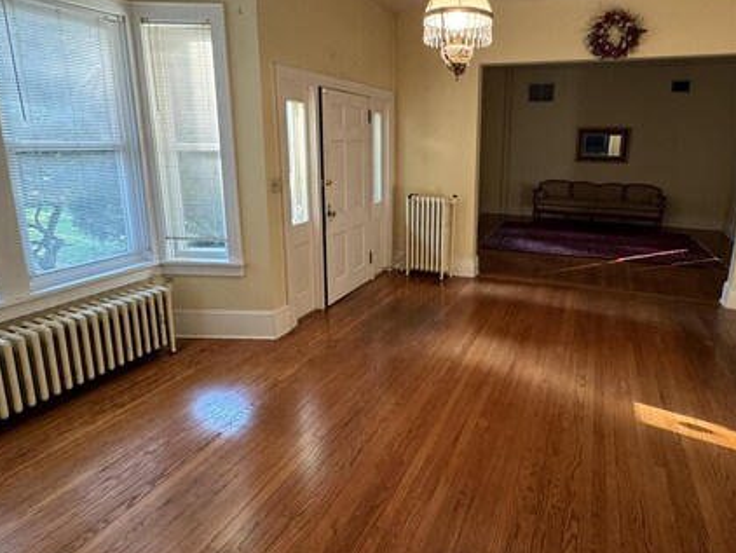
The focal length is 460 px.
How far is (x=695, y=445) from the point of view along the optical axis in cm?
226

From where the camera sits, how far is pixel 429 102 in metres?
4.89

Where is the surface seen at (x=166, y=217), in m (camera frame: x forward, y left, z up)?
(3.56, 1.42, 0.46)

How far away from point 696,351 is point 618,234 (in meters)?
4.33

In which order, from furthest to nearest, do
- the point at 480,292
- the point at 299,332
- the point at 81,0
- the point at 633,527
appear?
the point at 480,292
the point at 299,332
the point at 81,0
the point at 633,527

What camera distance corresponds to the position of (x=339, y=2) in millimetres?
3888

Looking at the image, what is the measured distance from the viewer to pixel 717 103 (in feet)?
21.9

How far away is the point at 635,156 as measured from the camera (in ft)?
24.7

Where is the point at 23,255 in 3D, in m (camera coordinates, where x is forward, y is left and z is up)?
(2.88, 1.88, 0.14)

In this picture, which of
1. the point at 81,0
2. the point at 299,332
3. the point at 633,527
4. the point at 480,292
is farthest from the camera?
the point at 480,292

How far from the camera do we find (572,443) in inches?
92.5

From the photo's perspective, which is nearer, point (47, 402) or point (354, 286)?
point (47, 402)

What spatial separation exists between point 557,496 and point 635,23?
402 cm

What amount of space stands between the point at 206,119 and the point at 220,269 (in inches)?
42.6

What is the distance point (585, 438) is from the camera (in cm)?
238

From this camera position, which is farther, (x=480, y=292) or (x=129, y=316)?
(x=480, y=292)

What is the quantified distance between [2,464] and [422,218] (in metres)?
3.77

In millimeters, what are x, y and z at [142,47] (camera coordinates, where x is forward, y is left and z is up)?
(3195, 1474, 1546)

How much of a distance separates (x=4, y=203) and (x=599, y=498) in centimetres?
334

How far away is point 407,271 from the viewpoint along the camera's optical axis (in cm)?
535

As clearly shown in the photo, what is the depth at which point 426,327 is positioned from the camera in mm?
3889

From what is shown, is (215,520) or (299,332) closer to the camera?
(215,520)

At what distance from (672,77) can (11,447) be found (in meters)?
9.18
